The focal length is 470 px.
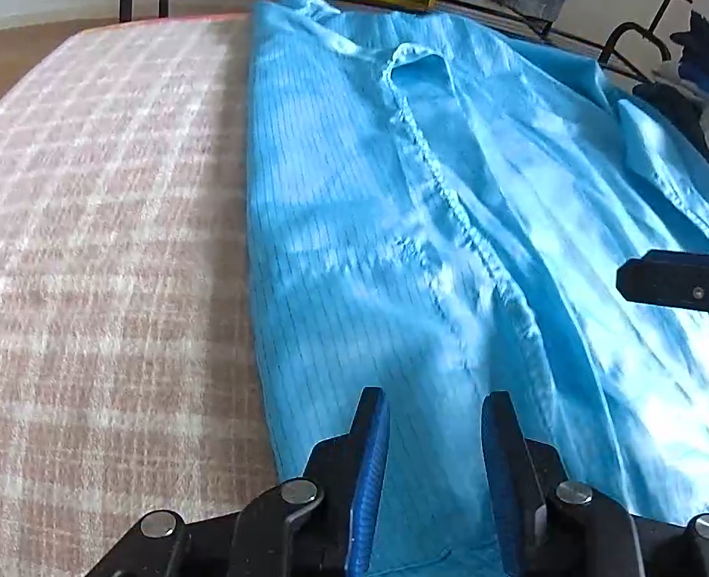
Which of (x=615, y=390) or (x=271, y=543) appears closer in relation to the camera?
(x=271, y=543)

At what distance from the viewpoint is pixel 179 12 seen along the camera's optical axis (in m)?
1.241

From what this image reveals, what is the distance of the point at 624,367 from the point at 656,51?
146.0 centimetres

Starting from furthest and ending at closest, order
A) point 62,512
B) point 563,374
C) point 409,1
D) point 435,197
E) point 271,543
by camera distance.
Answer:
point 409,1
point 435,197
point 563,374
point 62,512
point 271,543

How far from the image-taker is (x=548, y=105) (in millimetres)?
487

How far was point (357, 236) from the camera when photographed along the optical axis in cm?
27.2

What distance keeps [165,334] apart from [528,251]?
232mm

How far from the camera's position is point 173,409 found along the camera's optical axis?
21.0 cm

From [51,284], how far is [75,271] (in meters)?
0.018

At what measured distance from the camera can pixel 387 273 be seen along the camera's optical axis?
25.4cm

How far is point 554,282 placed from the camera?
274 millimetres

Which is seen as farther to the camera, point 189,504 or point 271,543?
point 189,504

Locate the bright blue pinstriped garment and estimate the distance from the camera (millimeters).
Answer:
[428,232], 288 millimeters

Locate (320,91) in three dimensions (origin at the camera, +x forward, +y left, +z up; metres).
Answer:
(0.390, 0.035, 0.175)

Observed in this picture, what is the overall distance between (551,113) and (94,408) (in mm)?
518

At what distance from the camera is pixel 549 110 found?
0.479 meters

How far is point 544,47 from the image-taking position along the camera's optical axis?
0.553m

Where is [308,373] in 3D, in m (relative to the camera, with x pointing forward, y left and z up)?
(0.204, 0.021, -0.038)
